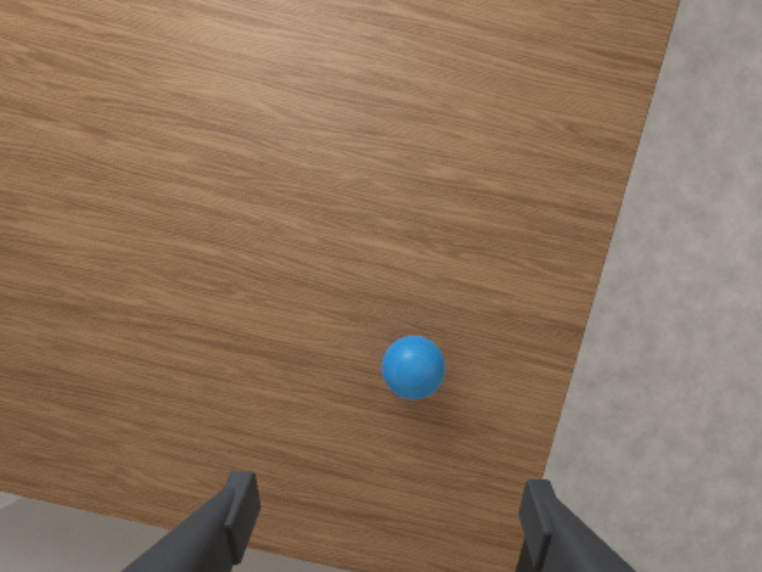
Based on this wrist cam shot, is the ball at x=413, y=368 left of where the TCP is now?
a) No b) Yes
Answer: a) No
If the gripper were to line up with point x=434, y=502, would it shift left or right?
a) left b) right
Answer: b) right
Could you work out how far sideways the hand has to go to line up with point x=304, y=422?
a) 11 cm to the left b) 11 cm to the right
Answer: a) 11 cm to the left
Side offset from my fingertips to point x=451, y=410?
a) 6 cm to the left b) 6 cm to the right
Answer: b) 6 cm to the right
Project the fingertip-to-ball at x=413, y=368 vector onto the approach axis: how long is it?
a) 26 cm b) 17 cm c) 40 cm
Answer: a) 26 cm
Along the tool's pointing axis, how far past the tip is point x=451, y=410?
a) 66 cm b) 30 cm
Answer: b) 30 cm
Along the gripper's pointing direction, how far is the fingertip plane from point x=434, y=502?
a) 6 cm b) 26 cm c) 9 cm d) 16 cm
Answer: b) 26 cm
